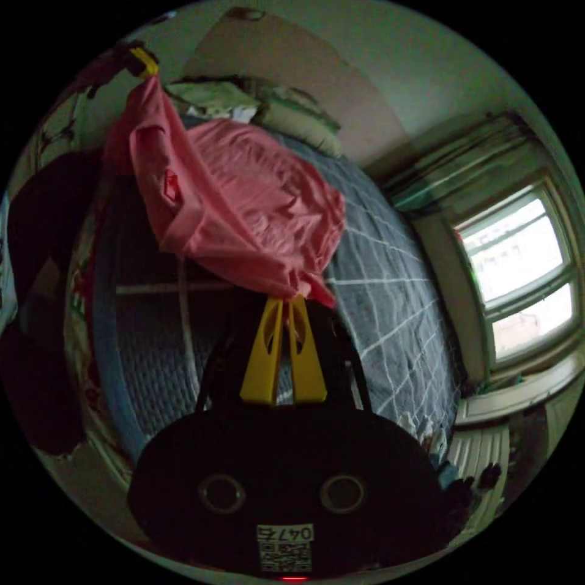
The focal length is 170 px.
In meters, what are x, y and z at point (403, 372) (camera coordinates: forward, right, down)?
(0.492, 0.393, 0.280)

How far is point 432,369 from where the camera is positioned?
704 millimetres

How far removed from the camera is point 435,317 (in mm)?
1004

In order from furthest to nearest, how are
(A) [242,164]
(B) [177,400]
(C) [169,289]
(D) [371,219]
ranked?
(D) [371,219] > (A) [242,164] > (C) [169,289] > (B) [177,400]

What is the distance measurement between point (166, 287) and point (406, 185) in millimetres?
1853

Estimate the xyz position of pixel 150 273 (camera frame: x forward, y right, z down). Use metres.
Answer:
(0.177, -0.183, -0.026)

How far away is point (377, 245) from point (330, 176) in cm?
36.0

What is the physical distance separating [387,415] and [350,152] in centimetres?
169.5

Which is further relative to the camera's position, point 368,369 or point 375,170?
point 375,170

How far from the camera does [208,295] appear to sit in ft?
0.720

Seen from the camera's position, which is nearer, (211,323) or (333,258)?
(211,323)

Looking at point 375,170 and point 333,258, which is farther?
point 375,170

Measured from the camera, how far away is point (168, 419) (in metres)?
0.136

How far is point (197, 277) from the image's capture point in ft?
0.710

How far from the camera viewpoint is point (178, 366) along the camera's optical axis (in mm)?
168

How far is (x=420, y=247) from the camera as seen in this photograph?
4.548 feet

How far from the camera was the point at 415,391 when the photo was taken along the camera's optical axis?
0.512 metres

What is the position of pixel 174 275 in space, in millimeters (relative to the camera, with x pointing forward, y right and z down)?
(197, -157, -24)

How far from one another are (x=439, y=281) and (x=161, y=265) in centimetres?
192.2

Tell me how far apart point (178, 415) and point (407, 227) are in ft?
6.187

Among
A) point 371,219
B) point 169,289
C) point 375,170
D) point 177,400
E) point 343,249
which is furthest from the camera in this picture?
point 375,170

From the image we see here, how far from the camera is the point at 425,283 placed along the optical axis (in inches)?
42.28

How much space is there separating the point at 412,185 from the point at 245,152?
1.577 meters
